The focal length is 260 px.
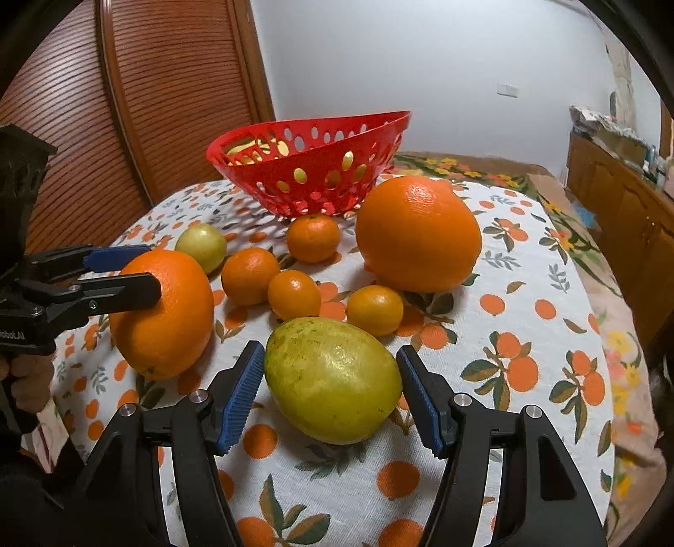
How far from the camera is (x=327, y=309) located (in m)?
0.18

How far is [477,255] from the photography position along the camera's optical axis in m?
0.14

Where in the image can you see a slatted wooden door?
[131, 104]

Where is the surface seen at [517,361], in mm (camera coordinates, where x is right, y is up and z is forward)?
(118, -52, 126)

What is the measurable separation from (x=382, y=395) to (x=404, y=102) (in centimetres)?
210.1

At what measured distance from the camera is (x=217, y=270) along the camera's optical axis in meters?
0.24

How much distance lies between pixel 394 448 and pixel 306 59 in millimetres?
2357

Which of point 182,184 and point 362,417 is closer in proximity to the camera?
point 362,417

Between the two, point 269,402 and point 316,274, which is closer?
point 269,402

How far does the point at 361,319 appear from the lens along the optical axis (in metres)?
0.15

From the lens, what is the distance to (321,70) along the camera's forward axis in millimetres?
1587

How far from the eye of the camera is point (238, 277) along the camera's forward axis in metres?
0.17

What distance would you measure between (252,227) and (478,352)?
262 mm

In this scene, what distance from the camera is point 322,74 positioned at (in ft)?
5.28

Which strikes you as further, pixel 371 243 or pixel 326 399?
pixel 371 243

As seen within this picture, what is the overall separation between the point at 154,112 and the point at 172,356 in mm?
966

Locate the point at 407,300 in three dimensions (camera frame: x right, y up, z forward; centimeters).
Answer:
(5.5, -1.5, 17.7)

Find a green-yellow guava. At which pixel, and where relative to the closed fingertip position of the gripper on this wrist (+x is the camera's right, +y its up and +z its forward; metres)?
(333, 379), offset (0.000, 0.001, -0.043)

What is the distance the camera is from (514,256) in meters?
0.19
